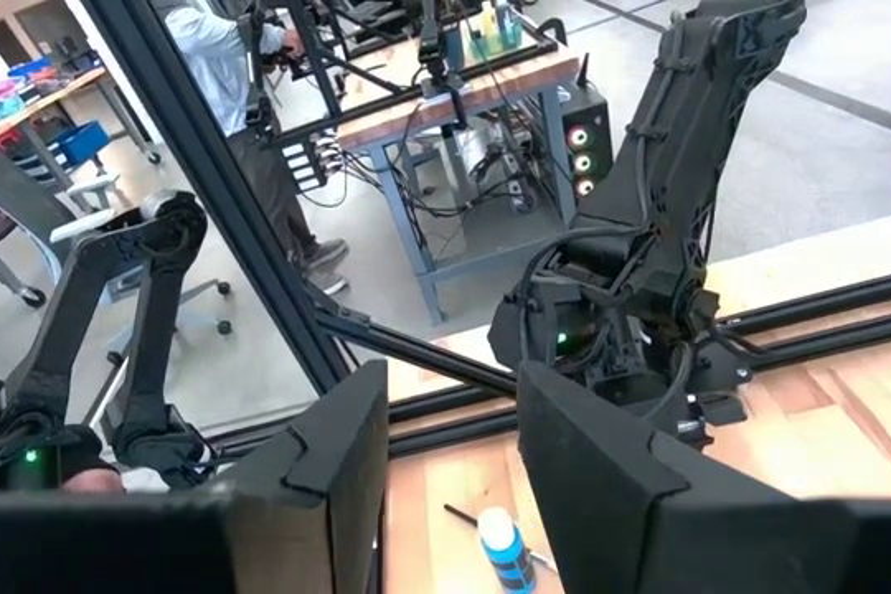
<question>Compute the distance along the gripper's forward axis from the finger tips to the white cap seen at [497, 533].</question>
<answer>24.4 centimetres</answer>
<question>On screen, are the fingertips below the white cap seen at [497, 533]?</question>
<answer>no</answer>
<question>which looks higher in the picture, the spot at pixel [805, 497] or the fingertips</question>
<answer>the fingertips</answer>
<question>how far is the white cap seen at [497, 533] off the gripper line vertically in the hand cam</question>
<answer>down: 28.3 centimetres</answer>
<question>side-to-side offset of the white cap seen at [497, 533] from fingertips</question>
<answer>right: 6.2 centimetres</answer>
